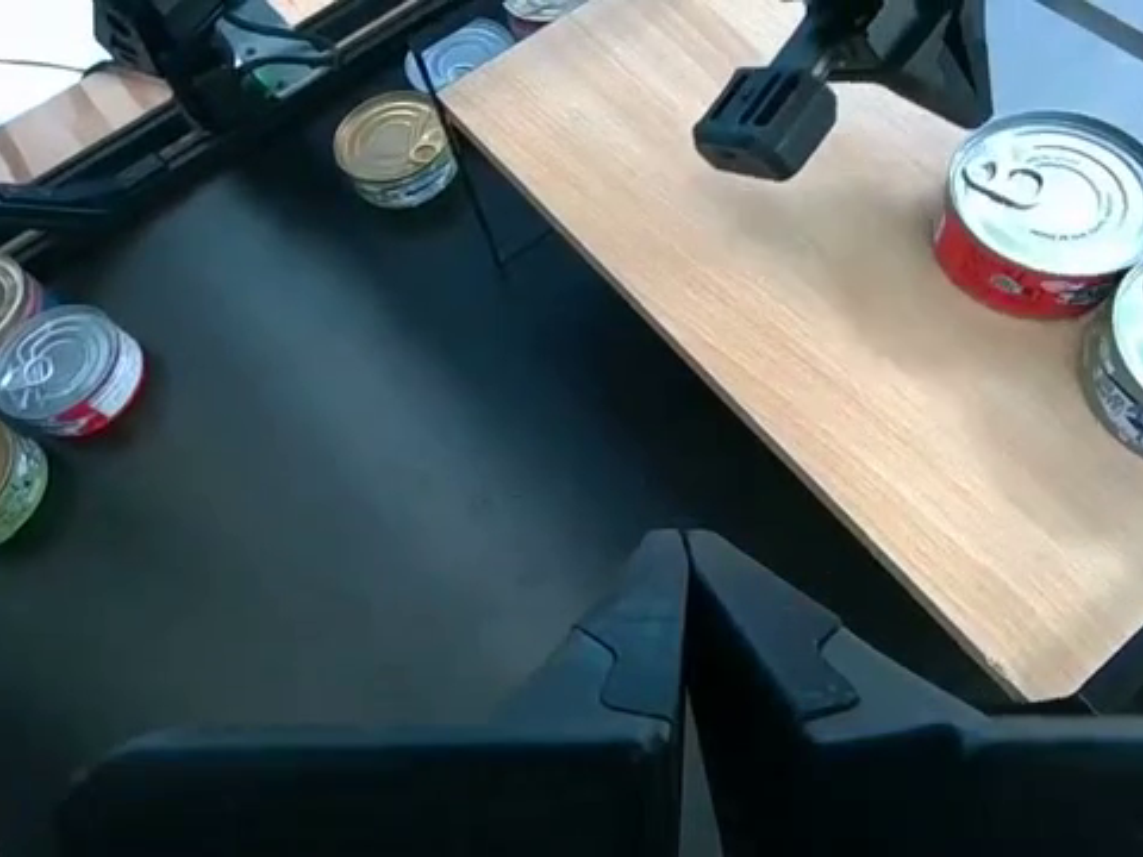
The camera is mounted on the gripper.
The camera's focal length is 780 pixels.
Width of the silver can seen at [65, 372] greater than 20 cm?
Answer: No
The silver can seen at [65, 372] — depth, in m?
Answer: About 0.513 m
